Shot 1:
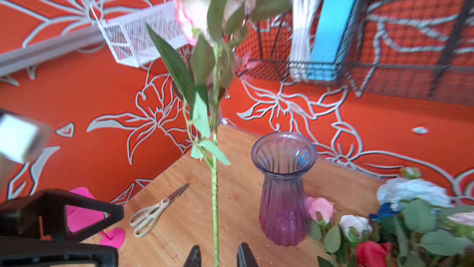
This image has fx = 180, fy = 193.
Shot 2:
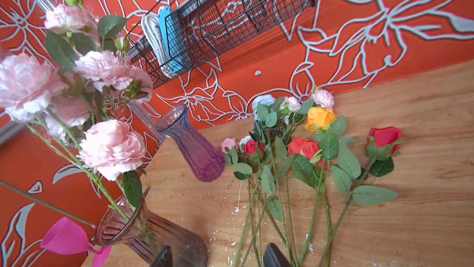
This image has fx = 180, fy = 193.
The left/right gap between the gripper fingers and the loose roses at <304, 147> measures 20 centimetres to the right.
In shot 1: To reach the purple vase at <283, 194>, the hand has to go right.
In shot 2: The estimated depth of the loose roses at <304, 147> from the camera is 42 centimetres.
